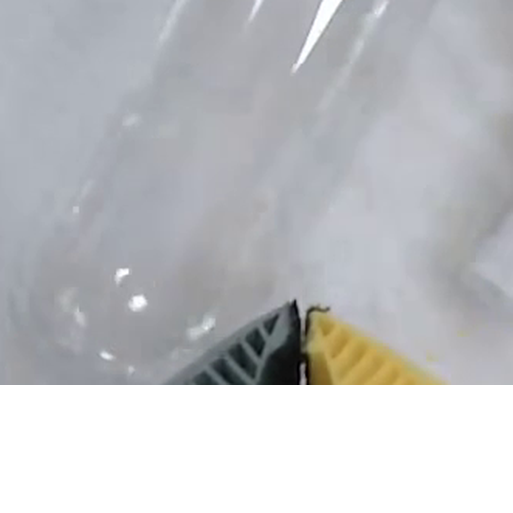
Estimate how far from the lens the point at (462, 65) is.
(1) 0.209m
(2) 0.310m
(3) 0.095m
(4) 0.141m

4

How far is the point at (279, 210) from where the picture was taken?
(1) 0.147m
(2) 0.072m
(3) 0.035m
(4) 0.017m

1

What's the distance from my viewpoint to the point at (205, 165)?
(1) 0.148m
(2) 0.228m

1

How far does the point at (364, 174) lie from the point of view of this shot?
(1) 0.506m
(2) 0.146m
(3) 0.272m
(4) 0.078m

2

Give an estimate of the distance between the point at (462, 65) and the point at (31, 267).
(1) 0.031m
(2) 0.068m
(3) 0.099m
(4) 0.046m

3

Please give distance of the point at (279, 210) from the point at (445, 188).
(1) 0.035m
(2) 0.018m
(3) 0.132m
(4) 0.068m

1

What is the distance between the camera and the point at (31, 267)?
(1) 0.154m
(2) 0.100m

1

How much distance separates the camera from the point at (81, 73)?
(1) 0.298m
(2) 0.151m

2

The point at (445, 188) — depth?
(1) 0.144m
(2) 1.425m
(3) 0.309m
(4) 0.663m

1

